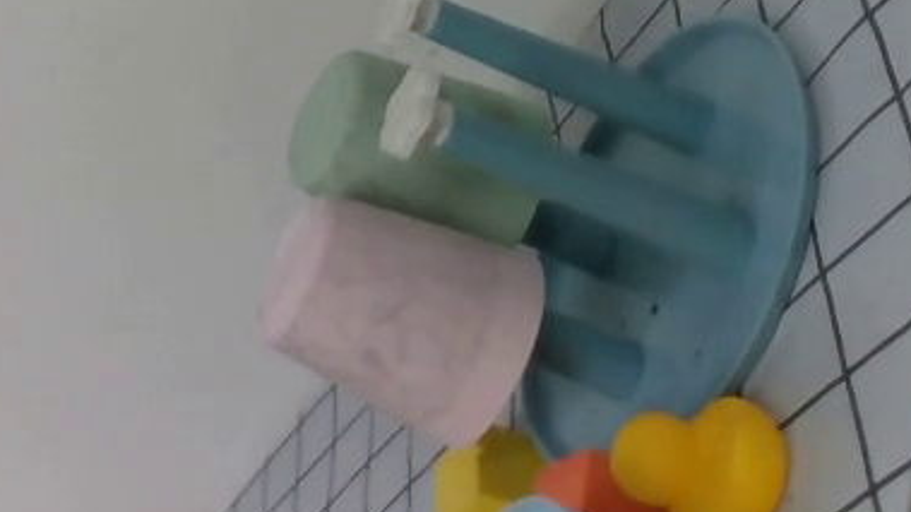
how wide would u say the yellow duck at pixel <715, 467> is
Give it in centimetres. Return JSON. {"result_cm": 4.1}
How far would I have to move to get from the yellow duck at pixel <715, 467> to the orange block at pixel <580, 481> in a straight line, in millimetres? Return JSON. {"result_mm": 46}
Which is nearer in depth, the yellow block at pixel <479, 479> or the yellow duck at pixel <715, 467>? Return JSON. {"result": "yellow duck"}
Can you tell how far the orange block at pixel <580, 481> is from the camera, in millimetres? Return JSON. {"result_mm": 413}
